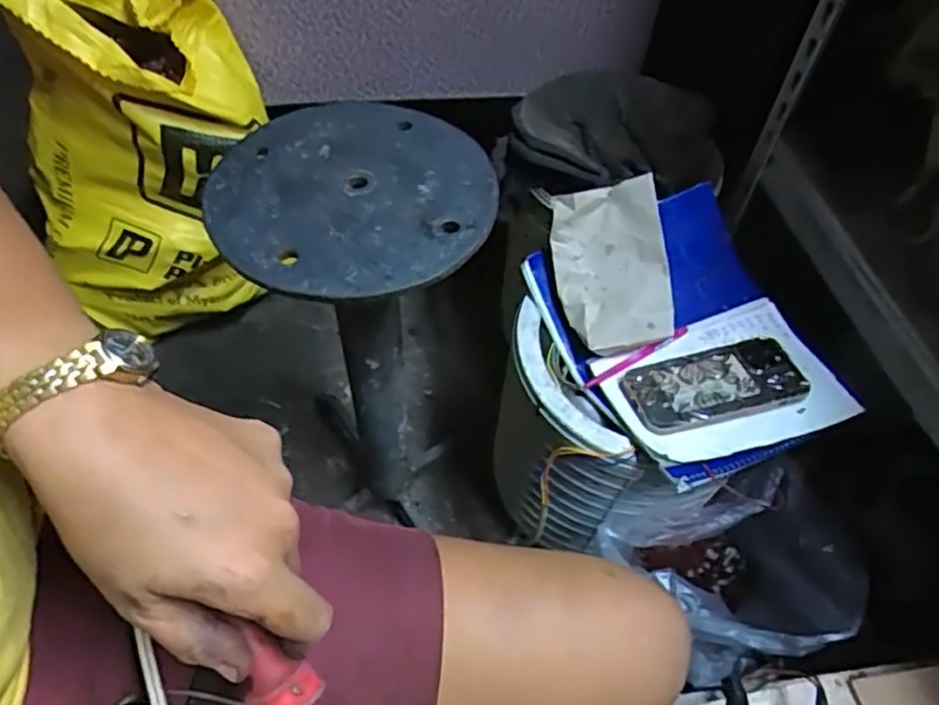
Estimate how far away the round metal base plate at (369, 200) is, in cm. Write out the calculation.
Edges: (201, 200), (499, 200)
True size across the view ~ 22.4 cm
Size in pixels = 499 - 201 = 298 px
Focal length ~ 680 px
Distance = focal length * true size / size in pixels = 680 * 22.4 / 298 = 51.1 cm
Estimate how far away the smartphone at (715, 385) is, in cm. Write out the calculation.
Edges: (631, 406), (795, 365)
True size across the view ~ 16.3 cm
Size in pixels = sqrt((795 - 631)**2 + (406 - 365)**2) = 169 px
Distance = focal length * true size / size in pixels = 680 * 16.3 / 169 = 65.6 cm
